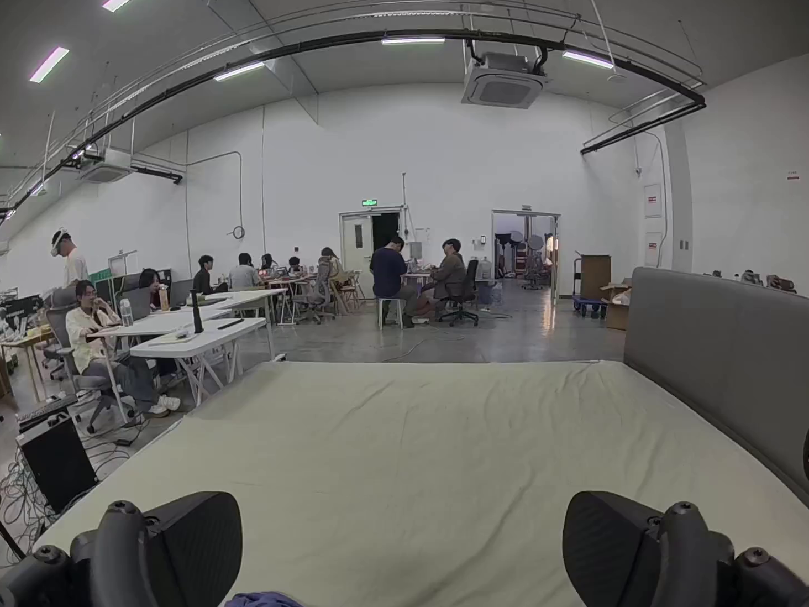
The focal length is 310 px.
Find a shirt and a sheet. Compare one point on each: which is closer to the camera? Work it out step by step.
Shirt: pixel (386, 265), depth ≈ 415.2 cm
Sheet: pixel (401, 495), depth ≈ 68.0 cm
Compare the depths: 68.0 < 415.2
Closer to the camera: sheet
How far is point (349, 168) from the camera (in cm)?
644.3
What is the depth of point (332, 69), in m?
4.95
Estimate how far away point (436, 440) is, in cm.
89.7
